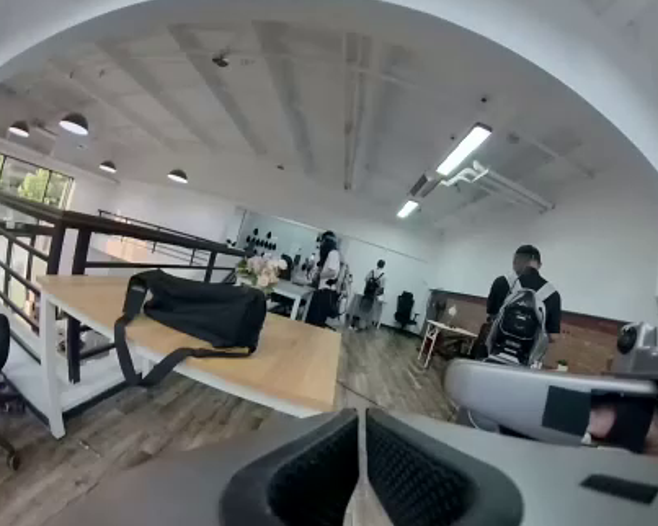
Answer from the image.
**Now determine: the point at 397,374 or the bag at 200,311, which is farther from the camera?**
The point at 397,374.

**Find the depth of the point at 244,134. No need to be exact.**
About 5.2 meters.

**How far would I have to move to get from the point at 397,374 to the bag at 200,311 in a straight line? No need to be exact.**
About 3.0 meters.

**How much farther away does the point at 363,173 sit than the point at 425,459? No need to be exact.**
About 5.4 meters.

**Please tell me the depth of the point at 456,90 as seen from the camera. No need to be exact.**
About 2.3 meters.

